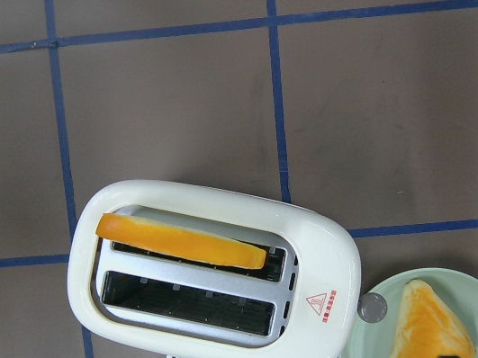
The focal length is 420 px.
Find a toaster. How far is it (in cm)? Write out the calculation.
Location: (280, 317)
Edges: (71, 249), (356, 303)
Size in the image = sqrt((356 - 71)**2 + (303 - 249)**2) = 290 px
True size ~ 21.8 cm
Depth = focal length * true size / size in the image = 420 * 21.8 / 290 = 31.6 cm
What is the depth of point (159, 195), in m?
0.310
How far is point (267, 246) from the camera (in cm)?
31.8
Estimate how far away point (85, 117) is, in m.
0.465
